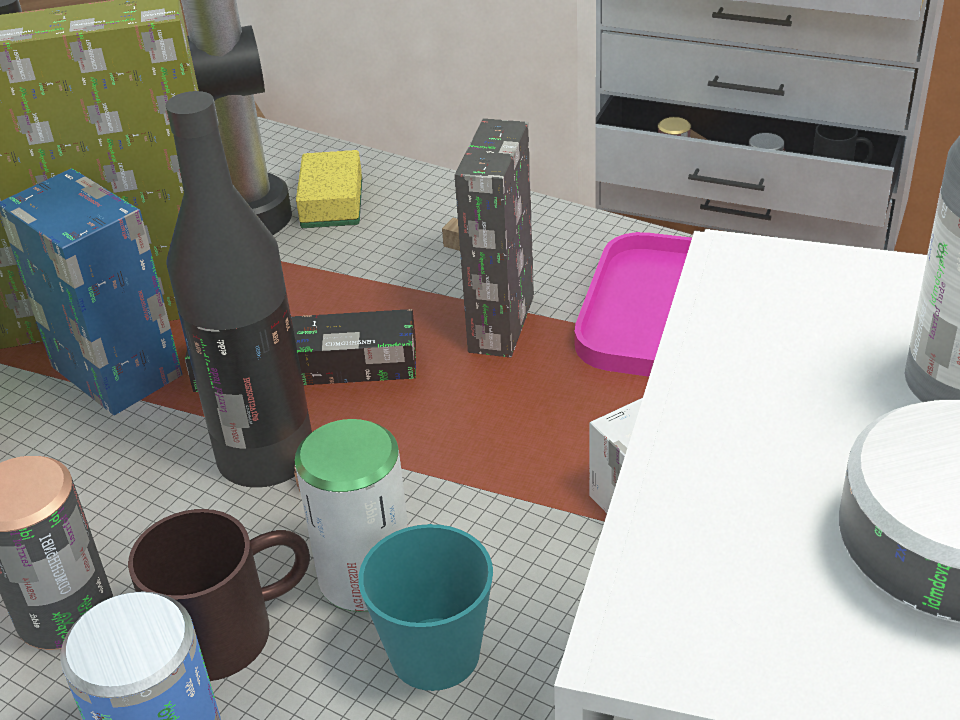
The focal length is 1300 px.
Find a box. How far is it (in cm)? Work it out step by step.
Pixel: (92, 288)
Opposite edges: (57, 175), (134, 403)
Size in pixels = sqrt((134 - 57)^2 + (403 - 175)^2) = 241 px
Physical size ≈ 19.0 cm
Depth = focal length * physical size / size in pixels = 1300 * 19.0 / 241 = 102.5 cm
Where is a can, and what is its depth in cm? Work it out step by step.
Pixel: (349, 501)
Opposite edges: (307, 524), (405, 506)
Size in pixels = sqrt((405 - 307)^2 + (524 - 506)^2) = 100 px
Physical size ≈ 6.4 cm
Depth = focal length * physical size / size in pixels = 1300 * 6.4 / 100 = 83.2 cm
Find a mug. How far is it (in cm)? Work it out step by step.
Pixel: (203, 563)
Opposite edges: (176, 513), (269, 625)
Size in pixels = sqrt((269 - 176)^2 + (625 - 513)^2) = 146 px
Physical size ≈ 9.6 cm
Depth = focal length * physical size / size in pixels = 1300 * 9.6 / 146 = 85.5 cm
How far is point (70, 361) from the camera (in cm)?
105.6
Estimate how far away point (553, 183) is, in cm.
228.6
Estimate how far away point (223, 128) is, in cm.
117.1
